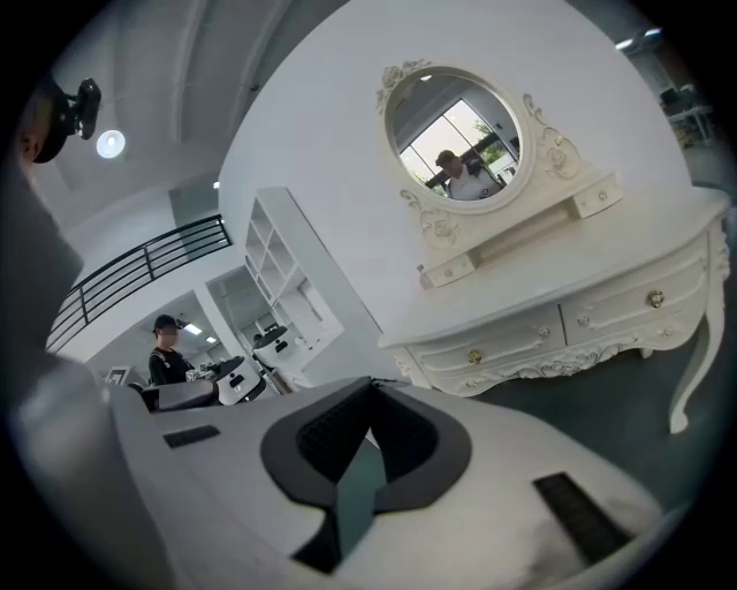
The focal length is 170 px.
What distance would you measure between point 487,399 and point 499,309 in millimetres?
879

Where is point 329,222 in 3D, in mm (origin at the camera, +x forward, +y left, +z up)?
(1072, 262, 447)

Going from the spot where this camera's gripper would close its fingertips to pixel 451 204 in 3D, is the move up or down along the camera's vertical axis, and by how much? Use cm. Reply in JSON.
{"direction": "up", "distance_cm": 38.0}

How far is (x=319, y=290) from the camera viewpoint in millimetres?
1054

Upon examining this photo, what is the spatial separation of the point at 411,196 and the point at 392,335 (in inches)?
21.93

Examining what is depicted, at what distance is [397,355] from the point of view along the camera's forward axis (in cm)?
54.4

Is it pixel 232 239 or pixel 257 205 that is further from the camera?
pixel 232 239

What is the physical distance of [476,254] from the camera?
56.6 centimetres

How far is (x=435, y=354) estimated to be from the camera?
0.414 meters

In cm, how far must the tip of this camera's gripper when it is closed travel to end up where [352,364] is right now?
100.4

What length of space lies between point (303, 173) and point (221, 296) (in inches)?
136.86

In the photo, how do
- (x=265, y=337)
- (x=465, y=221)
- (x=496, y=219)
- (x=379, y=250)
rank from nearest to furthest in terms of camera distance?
1. (x=496, y=219)
2. (x=465, y=221)
3. (x=379, y=250)
4. (x=265, y=337)

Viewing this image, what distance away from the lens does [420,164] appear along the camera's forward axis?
0.587 metres

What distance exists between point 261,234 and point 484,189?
142.7 cm

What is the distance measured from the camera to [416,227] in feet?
2.537

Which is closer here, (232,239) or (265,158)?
(265,158)

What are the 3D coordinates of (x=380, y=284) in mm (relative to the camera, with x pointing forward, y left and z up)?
(1065, -64, 46)

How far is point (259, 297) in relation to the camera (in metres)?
4.300

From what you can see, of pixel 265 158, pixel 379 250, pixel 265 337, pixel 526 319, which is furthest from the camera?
pixel 265 337

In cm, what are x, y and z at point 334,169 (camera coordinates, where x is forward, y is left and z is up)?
(85.9, 20.3, 69.1)

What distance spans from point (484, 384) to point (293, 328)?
1731 millimetres

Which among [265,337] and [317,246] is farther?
[265,337]

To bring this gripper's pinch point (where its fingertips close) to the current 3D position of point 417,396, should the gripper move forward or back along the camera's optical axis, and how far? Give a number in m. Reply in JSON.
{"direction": "back", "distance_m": 0.025}

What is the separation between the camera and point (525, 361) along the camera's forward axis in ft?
0.980

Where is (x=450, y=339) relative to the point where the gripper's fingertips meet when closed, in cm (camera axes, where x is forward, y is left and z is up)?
(26.3, -19.1, -5.7)

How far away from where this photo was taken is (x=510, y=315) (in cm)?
28.1

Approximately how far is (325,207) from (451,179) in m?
0.773
